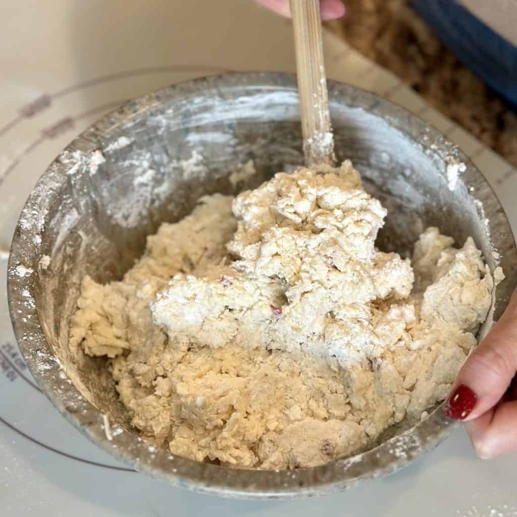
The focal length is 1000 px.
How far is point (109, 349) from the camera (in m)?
0.484
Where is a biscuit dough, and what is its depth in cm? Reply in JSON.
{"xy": [284, 326], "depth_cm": 45.3}
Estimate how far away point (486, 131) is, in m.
0.606
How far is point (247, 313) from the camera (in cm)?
46.0
